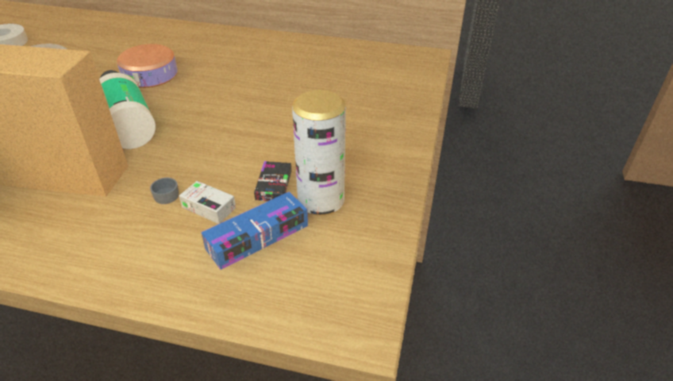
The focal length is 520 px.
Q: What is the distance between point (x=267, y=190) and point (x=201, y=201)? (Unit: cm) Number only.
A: 7.3
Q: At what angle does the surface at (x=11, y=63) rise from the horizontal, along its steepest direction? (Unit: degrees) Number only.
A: 0
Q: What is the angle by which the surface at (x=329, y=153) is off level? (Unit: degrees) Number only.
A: 90
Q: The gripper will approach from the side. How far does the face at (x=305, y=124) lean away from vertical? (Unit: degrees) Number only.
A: 0
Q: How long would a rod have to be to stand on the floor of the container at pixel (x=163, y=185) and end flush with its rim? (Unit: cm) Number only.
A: 1.3
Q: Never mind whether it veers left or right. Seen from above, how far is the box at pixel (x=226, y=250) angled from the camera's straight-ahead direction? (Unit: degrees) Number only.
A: 53
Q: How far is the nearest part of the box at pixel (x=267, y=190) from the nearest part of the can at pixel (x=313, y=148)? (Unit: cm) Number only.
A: 1.6
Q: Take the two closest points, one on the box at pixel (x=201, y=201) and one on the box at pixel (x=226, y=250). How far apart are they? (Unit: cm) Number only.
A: 2.5
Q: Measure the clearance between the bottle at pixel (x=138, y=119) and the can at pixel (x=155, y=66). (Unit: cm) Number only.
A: 2.1
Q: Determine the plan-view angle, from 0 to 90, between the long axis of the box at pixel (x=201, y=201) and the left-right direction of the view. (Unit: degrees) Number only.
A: 30
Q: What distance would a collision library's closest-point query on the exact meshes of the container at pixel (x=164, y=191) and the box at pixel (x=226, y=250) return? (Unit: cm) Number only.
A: 8.8
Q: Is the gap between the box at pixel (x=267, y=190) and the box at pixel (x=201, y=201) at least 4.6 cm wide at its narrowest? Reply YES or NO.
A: NO
